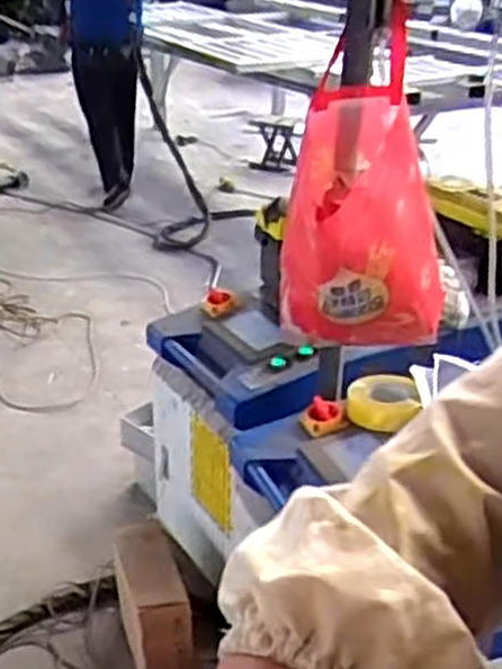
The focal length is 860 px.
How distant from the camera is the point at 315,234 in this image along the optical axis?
1.17m

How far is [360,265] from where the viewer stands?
119.5cm

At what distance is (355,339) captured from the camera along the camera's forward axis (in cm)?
139.0

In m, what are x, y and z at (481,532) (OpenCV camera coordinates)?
(0.096, 0.082, 0.351)

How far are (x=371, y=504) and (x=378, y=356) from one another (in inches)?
52.68

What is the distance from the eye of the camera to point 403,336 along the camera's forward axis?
1.38m

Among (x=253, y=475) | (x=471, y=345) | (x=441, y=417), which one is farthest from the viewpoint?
(x=471, y=345)

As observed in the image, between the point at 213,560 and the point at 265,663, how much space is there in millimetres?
1607

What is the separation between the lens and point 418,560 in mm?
343

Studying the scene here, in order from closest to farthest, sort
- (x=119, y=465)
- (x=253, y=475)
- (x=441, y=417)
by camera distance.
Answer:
(x=441, y=417)
(x=253, y=475)
(x=119, y=465)

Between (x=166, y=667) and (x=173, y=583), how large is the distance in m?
0.17

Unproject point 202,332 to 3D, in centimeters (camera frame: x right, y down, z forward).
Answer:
(-10.4, -0.2, 184.0)

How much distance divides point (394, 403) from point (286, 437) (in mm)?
197

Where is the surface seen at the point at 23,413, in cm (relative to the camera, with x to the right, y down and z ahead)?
(-72.4, 25.2, 271.0)

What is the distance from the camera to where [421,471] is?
14.34 inches

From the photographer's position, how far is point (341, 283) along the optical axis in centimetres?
123.0

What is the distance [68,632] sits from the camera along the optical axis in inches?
75.28

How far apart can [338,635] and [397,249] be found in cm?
99.4

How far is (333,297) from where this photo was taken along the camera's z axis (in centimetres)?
126.5

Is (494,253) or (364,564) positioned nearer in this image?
(364,564)

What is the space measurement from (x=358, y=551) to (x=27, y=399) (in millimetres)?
2595

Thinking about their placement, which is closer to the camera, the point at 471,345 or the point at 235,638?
the point at 235,638

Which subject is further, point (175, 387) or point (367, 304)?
point (175, 387)
